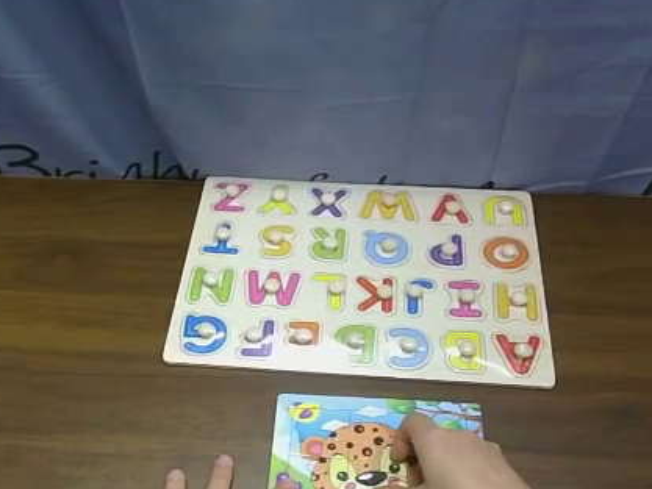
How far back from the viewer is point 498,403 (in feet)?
1.78

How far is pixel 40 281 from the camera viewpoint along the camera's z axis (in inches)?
24.04

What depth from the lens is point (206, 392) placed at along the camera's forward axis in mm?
541

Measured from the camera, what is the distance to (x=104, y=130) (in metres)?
0.66

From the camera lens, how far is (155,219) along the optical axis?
662 millimetres

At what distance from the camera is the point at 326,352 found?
56.3 cm

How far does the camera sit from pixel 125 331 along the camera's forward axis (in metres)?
0.58

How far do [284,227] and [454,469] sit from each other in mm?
304

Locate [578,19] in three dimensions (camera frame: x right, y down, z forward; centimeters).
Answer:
(17.7, -17.3, 55.1)

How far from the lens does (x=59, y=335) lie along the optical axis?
0.57 meters

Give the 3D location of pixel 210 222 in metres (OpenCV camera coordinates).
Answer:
(-0.104, -0.021, 0.656)

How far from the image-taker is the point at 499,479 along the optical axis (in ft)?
1.35

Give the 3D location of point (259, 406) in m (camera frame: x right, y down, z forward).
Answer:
(-0.049, 0.133, 0.532)
